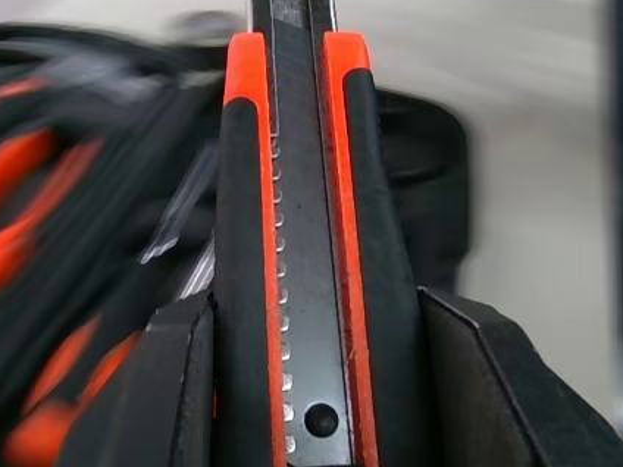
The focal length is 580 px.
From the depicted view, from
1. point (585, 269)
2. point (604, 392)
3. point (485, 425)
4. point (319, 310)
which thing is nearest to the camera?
point (485, 425)

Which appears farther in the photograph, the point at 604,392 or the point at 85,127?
the point at 85,127

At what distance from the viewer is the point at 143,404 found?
0.063 m

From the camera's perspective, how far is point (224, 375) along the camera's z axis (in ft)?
0.284

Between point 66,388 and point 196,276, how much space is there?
0.206 feet

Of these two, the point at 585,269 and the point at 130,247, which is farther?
the point at 585,269

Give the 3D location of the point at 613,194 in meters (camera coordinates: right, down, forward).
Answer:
(0.153, -0.019, 0.306)

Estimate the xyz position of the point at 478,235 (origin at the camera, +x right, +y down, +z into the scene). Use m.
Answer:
(0.076, 0.002, 0.274)

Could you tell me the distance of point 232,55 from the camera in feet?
0.446

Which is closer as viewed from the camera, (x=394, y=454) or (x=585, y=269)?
(x=394, y=454)

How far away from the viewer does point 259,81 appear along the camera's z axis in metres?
0.129

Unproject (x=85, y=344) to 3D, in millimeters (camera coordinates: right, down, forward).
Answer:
(-76, 37, 186)

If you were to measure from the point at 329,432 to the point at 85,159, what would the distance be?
0.687ft

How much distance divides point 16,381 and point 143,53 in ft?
0.669

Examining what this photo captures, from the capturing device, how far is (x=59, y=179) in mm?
242

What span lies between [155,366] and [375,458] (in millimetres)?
34

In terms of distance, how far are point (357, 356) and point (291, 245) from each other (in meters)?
0.025

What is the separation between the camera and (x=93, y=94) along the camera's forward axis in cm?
29.4

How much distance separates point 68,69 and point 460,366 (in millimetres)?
294

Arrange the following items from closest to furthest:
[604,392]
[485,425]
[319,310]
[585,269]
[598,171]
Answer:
[485,425], [319,310], [604,392], [585,269], [598,171]

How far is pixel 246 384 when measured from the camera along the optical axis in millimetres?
85

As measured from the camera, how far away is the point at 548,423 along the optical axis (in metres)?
0.062

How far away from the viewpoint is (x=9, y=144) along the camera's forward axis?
0.805 feet
